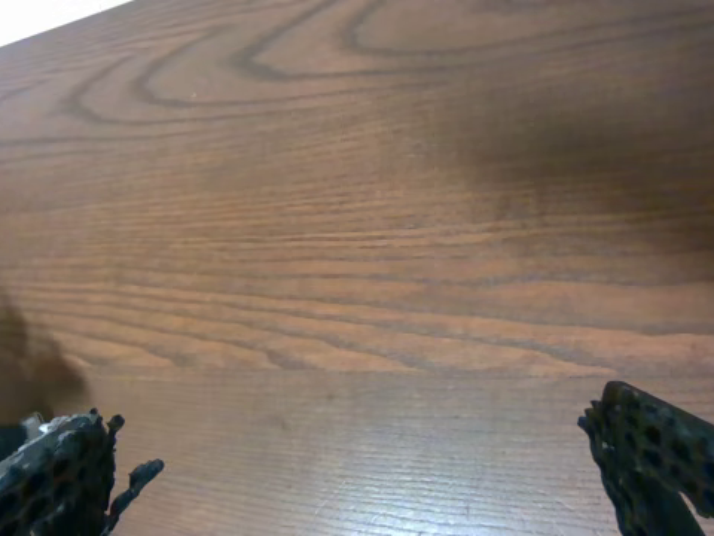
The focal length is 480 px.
Question: distance from camera to the point at 2,262? Answer in centimetres.
Answer: 45 centimetres

Question: Can you estimate how far the point at 545,69 is from the point at 411,253? Answer in centimetres.
Answer: 14 centimetres

Question: Camera distance of the point at 432,369? Answer in centimetres.
Answer: 29 centimetres

Question: What distance separates the point at 525,168 from the point at 2,262? Answer in centimetres.
Answer: 47 centimetres

Question: What distance separates the point at 402,439 from the point at 432,369? Answer in centimetres.
Answer: 5 centimetres

Question: How far back from the lens is the point at 402,439? Answer in centimetres.
Answer: 29 centimetres

